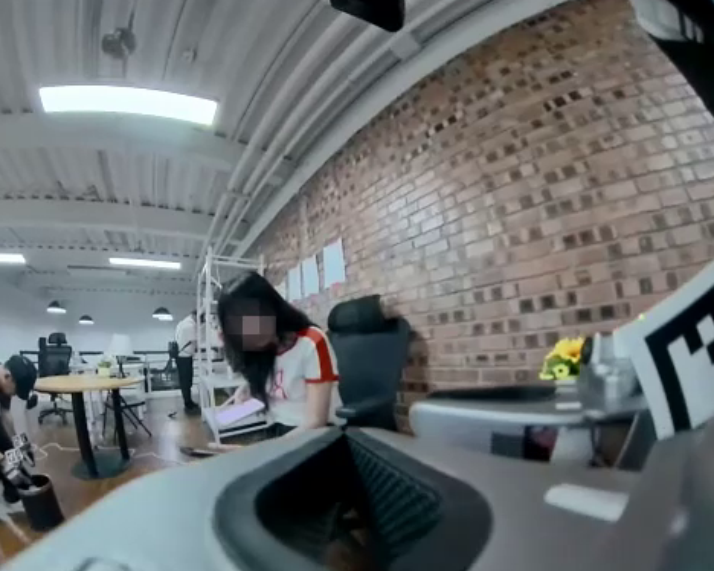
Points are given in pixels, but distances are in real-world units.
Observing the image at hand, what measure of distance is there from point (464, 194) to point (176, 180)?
2894mm

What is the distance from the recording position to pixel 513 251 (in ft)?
2.441

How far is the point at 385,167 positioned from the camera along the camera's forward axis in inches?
48.15

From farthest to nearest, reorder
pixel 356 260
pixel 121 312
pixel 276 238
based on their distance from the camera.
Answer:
pixel 121 312, pixel 276 238, pixel 356 260

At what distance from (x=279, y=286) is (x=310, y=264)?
533 mm

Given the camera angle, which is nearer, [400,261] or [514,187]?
[514,187]

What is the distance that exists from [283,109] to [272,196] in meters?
0.999

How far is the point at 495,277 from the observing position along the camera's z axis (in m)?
0.784

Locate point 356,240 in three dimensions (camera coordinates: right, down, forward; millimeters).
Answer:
(-2, -263, 1338)

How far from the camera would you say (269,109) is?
4.270ft

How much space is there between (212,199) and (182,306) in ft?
7.820

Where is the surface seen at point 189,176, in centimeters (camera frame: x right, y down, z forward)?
(-183.1, -129.4, 211.0)

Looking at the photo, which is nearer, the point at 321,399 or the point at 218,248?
the point at 321,399

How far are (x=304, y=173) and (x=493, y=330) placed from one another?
185.2cm

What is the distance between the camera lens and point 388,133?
4.027 feet

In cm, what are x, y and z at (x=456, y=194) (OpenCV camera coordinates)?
(41.9, -38.5, 92.1)

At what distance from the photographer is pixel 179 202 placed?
247.5cm

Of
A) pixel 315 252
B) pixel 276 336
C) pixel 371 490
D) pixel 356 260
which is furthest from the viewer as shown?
pixel 315 252

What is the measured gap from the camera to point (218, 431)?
5.239 feet

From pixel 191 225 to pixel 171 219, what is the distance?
0.288 meters

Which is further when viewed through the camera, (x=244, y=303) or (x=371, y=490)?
(x=244, y=303)

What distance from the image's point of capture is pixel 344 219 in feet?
4.730

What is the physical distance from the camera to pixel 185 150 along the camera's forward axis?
1510 mm
